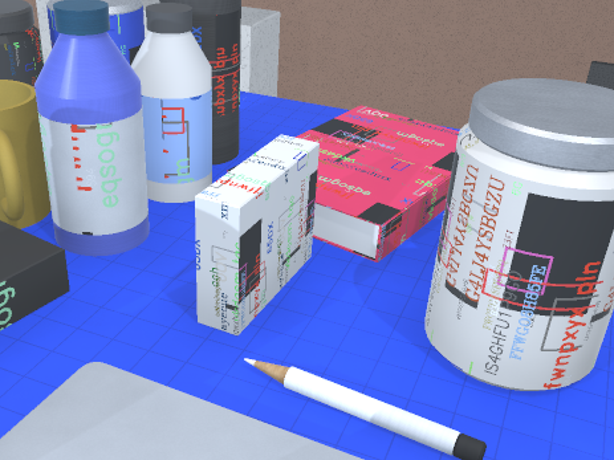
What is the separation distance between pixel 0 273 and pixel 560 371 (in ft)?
0.935

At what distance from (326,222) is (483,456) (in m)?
0.201

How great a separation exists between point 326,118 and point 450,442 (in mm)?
420

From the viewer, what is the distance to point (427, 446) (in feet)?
1.082

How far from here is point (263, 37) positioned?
244.7 centimetres

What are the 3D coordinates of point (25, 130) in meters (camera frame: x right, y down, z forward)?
(-0.176, -0.062, 0.457)

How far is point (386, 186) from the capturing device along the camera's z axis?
1.658 ft

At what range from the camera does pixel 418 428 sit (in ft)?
1.070

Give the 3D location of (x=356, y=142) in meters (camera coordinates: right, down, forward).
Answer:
(0.037, -0.066, 0.571)

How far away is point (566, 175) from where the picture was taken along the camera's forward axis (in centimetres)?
31.0

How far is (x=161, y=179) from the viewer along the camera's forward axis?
0.515 meters

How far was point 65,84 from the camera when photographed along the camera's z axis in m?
0.406

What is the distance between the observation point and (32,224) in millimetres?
483
